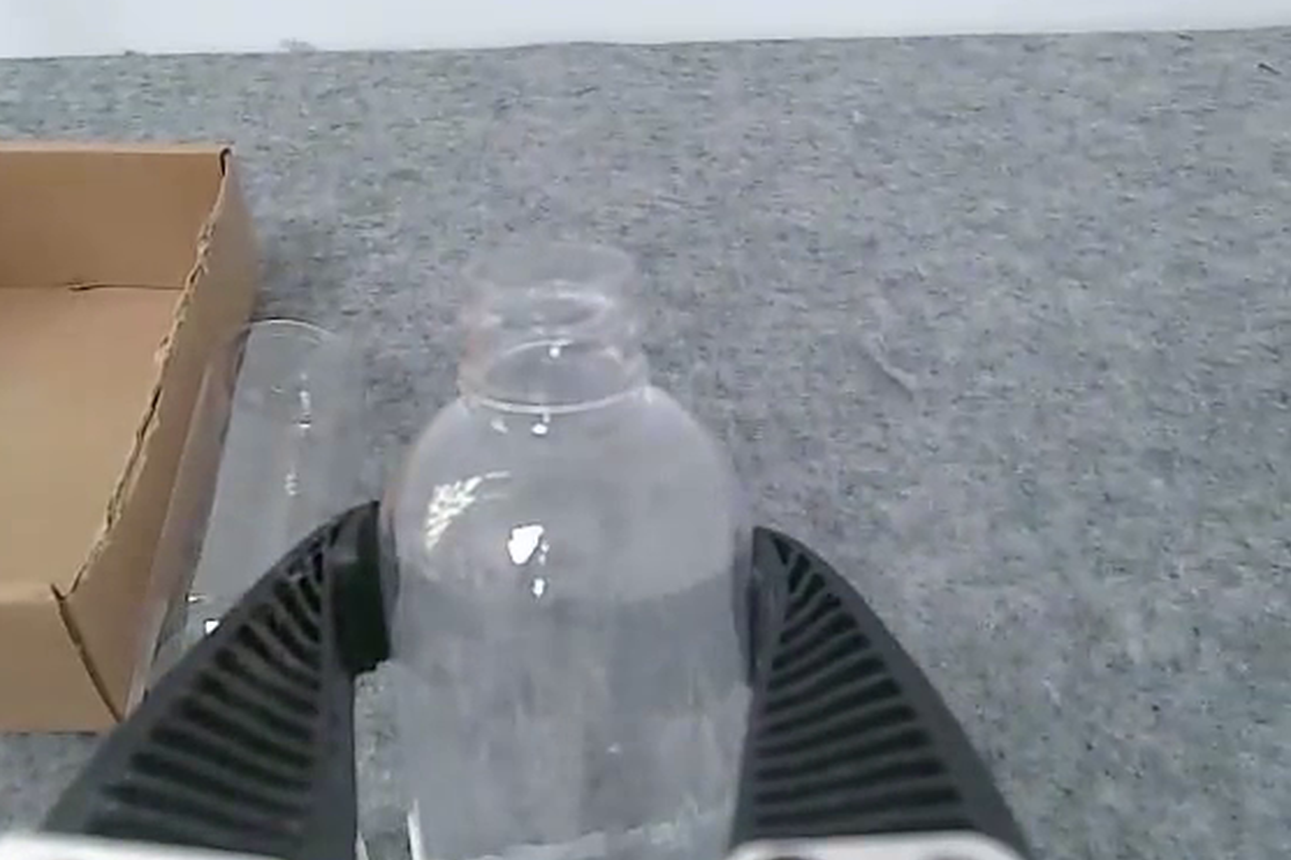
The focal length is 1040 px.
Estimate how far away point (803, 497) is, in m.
0.298
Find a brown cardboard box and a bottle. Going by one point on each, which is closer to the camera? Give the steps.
Brown cardboard box: pixel (70, 281), depth: about 33.5 cm
Bottle: pixel (564, 531), depth: about 11.9 cm
Depths: 11.9 < 33.5
Closer to the camera: bottle
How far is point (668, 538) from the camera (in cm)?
12.1
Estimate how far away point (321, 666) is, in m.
0.101
